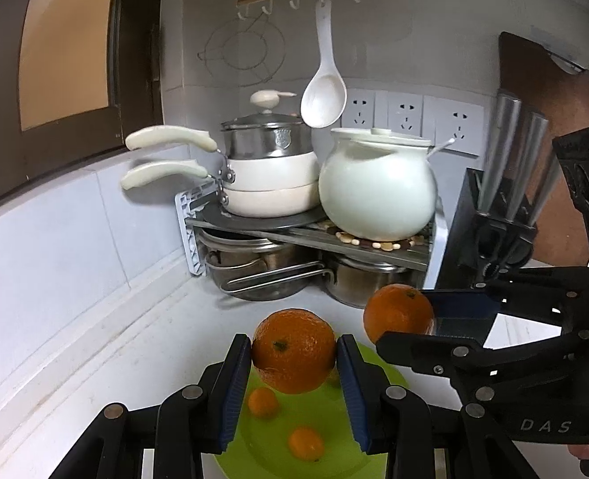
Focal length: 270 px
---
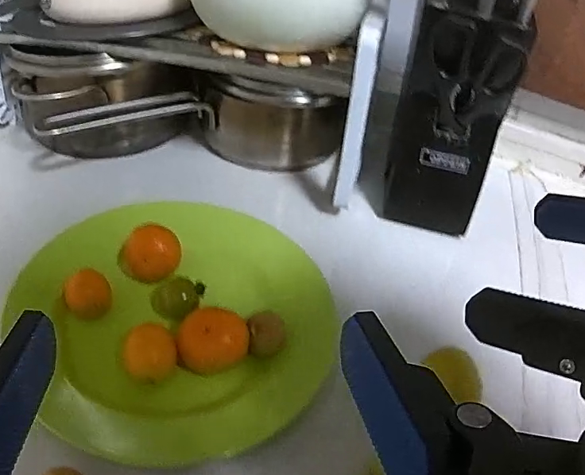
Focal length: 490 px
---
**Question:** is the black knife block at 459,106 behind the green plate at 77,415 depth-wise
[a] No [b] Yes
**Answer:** [b] Yes

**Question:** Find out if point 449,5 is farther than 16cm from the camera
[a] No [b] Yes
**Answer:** [b] Yes

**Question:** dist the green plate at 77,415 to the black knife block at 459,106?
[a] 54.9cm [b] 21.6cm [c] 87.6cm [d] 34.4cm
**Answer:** [d] 34.4cm

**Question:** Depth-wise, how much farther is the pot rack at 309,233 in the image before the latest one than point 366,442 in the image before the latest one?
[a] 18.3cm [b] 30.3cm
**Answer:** [b] 30.3cm

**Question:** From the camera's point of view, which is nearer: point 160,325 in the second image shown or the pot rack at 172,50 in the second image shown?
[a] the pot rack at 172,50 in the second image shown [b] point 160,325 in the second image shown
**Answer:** [b] point 160,325 in the second image shown

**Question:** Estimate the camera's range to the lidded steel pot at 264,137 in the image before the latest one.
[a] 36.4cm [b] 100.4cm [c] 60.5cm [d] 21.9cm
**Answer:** [a] 36.4cm

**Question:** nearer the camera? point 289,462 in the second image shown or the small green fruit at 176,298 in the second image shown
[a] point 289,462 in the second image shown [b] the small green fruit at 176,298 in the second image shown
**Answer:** [a] point 289,462 in the second image shown

